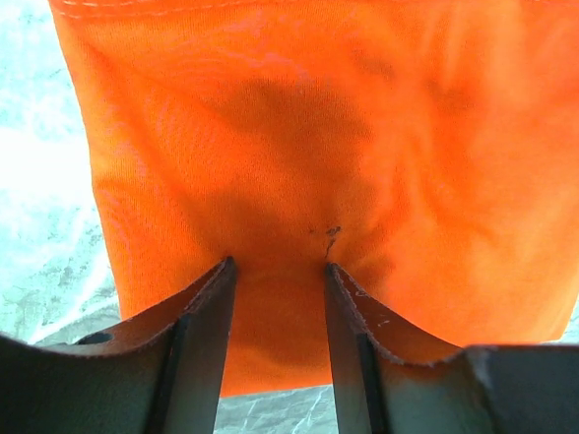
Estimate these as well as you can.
1. distance camera point [220, 371]
Point [220, 371] sits about 0.124 metres away.
2. Checking: how far is point [359, 69] from my camera right now?
I'd estimate 0.131 metres.
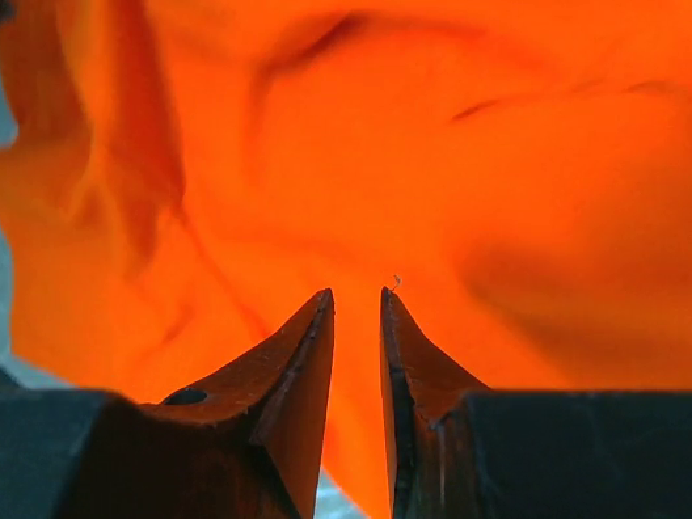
3. distance camera point [127, 131]
Point [127, 131] sits about 0.222 metres away.
4. Checking: how far is point [262, 291] from my camera right now?
I'd estimate 0.233 metres.
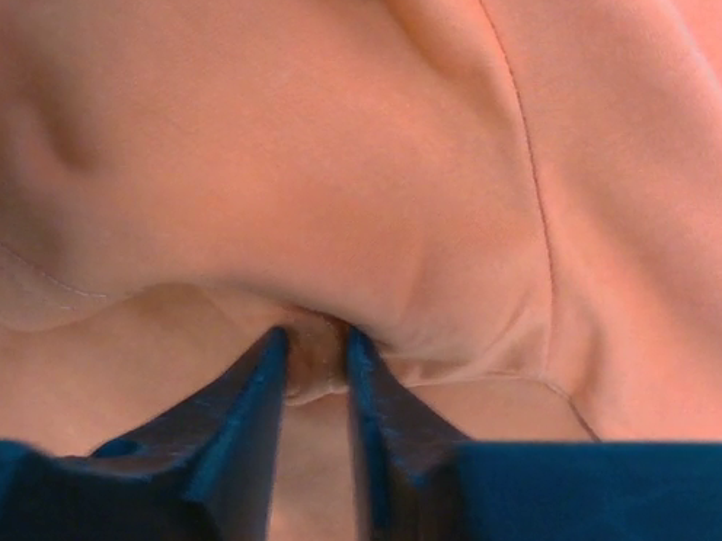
5. distance camera point [460, 381]
Point [460, 381] sits about 0.152 metres away.
6. Checking: how far is point [712, 287] from my camera right now?
I'd estimate 0.140 metres.
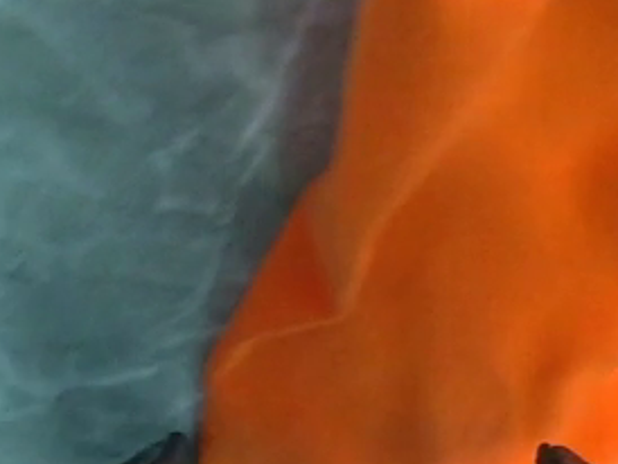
7. distance camera point [25, 451]
Point [25, 451] sits about 0.143 metres away.
8. Checking: how far is point [407, 100] from my camera right now?
I'd estimate 0.113 metres.
